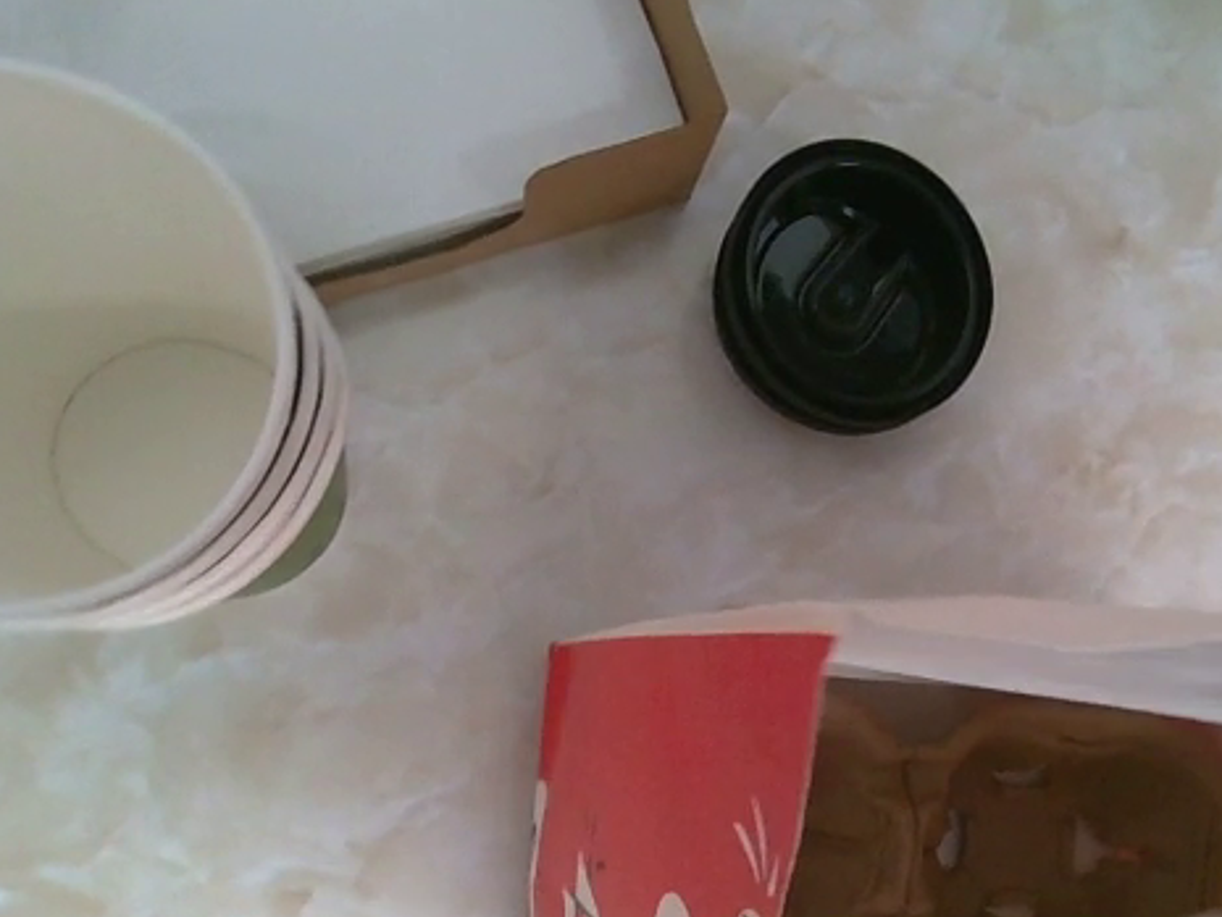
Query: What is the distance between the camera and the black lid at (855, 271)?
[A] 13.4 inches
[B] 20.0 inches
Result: A
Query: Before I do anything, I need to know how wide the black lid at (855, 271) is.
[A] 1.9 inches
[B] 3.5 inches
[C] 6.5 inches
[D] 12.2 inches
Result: B
